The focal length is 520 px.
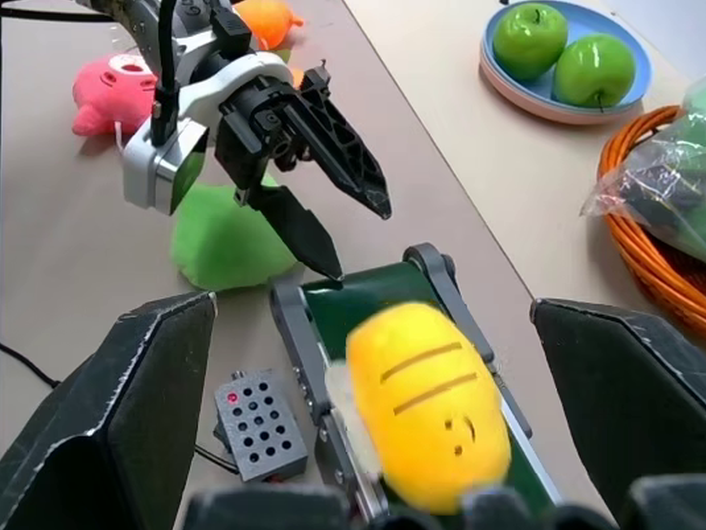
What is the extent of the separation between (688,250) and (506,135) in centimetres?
21.3

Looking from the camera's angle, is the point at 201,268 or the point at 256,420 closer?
the point at 256,420

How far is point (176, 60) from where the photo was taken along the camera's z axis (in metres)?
0.27

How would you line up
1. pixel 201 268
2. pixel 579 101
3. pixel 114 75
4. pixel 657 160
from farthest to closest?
pixel 579 101 → pixel 114 75 → pixel 657 160 → pixel 201 268

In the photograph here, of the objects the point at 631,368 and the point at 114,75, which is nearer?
the point at 631,368

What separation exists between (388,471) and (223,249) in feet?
0.61

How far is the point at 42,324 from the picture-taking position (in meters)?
0.34

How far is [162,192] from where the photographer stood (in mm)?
251

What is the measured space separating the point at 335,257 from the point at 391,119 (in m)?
0.26

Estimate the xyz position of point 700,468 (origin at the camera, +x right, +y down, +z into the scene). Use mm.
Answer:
(41, 24, 61)

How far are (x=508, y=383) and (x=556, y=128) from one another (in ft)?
1.02

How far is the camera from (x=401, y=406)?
9.65 inches

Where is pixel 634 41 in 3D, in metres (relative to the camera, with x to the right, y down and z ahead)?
(0.314, -0.249, 0.597)

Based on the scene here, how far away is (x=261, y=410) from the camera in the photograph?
0.976 feet

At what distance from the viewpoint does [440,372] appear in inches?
9.79

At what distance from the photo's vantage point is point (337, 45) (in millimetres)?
600

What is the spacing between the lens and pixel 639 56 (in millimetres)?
587

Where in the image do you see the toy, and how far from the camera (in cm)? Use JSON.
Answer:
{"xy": [430, 402], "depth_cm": 24.1}
